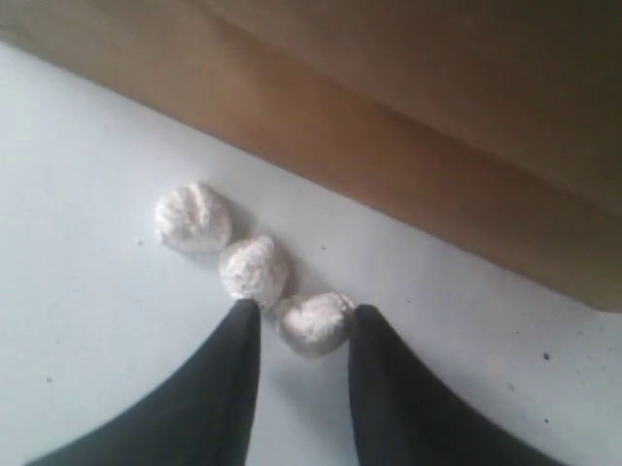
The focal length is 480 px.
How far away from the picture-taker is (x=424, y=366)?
0.291ft

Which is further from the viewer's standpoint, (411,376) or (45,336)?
(45,336)

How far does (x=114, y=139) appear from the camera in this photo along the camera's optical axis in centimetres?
13.0

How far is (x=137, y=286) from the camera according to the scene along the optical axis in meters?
0.127

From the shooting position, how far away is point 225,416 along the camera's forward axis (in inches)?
2.79

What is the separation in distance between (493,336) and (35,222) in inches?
5.12

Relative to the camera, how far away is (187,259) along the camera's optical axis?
130mm

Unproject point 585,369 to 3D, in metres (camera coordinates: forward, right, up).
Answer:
(0.145, 0.083, -0.047)

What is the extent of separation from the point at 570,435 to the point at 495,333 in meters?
0.037

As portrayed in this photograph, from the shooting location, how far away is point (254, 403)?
106 mm

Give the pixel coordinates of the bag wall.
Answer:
[418,146]

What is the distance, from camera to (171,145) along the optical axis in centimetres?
13.2

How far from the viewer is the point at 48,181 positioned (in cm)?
12.6

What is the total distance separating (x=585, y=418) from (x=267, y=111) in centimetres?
13.1

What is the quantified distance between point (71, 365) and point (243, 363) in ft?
0.198

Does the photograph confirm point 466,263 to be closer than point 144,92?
No

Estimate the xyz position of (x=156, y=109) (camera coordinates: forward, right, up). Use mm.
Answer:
(129, -41, 28)

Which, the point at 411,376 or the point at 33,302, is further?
the point at 33,302
